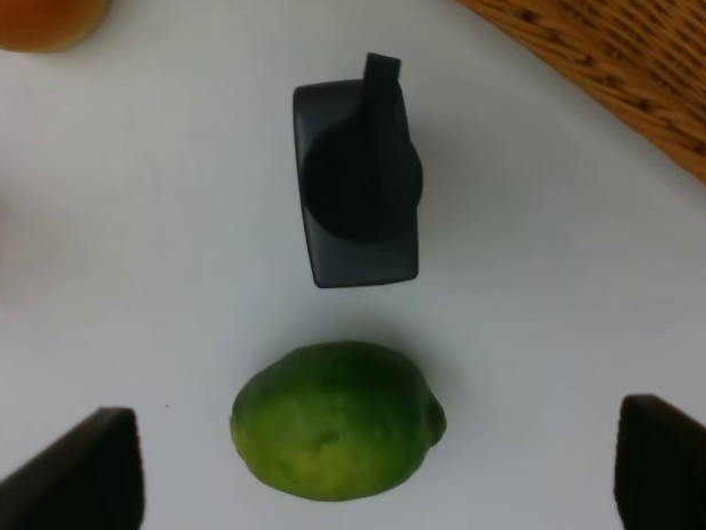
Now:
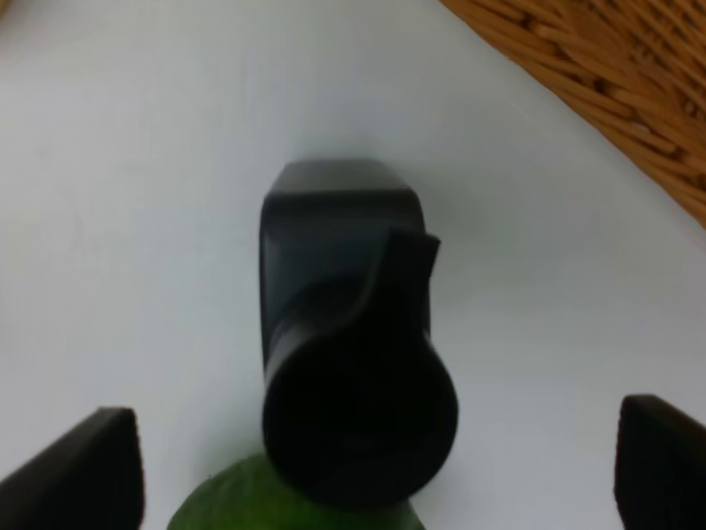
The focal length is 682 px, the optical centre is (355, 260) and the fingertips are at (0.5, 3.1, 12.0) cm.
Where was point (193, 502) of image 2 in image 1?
[250, 380]
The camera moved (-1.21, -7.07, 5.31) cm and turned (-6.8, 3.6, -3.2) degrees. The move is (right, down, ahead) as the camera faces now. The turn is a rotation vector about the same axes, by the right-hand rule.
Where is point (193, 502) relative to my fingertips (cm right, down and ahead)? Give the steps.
Same point in image 1: (250, 380)
Lens distortion: small
Corrected for the turn = (250, 380) rotated by (6.8, -3.6, 3.2) degrees = (203, 292)
Shift in y = 292 - 502 = -210 px
Pixels from centre = 292 - 260 = 32 px
Depth = (focal length * move down - pixels from centre * move ahead) / shift = (682 * (-7.07) - 32 * 5.31) / (-210) = (-4821.74 - 169.92) / (-210) = -4991.66 / (-210) = 23.8 cm
Right of the camera: about -5.6 cm
Down from the camera: about 8.3 cm
From the fingertips = (right, down, depth) - fingertips = (-5.6, 8.3, 23.8) - (0.5, 3.1, 12.0) = (-6.1, 5.2, 11.8) cm
Between the fingers? no
